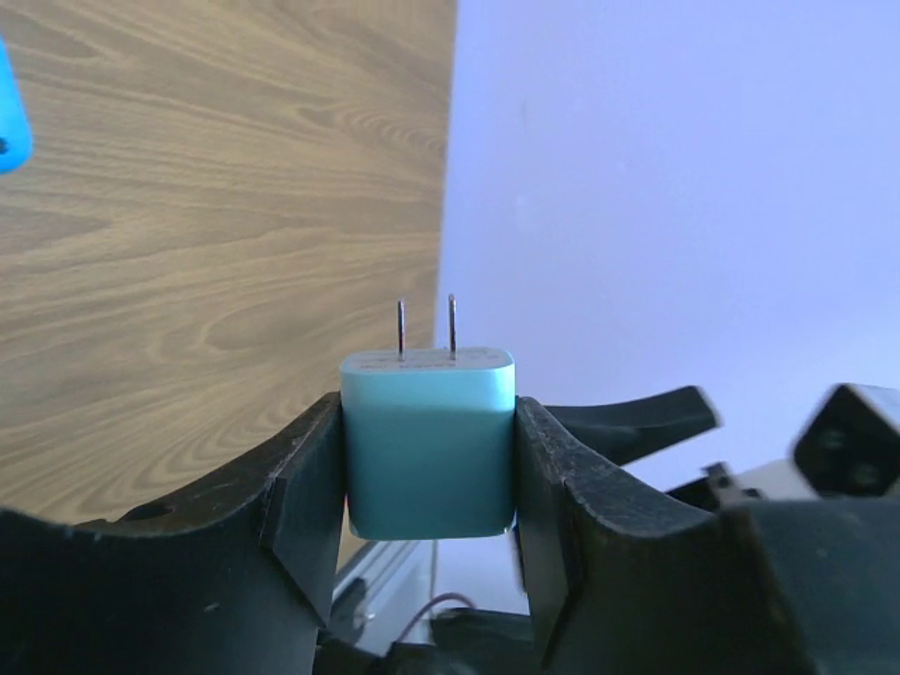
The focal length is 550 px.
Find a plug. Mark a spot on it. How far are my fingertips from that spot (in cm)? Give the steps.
Where the fingertips would meet: pixel (432, 405), depth ≈ 14.9 cm
Plug: pixel (429, 414), depth ≈ 12.3 cm
Ahead = object depth - fingertip depth = 12.3 - 14.9 = -2.6 cm
Right of the fingertips ≈ 0.0 cm
Down from the fingertips ≈ -0.1 cm
Total distance = sqrt(ahead^2 + right^2 + down^2) = sqrt((-2.6)^2 + 0.0^2 + (-0.1)^2) = 2.6 cm
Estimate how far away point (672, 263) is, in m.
0.602
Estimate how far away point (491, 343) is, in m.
0.689
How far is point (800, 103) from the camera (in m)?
0.533
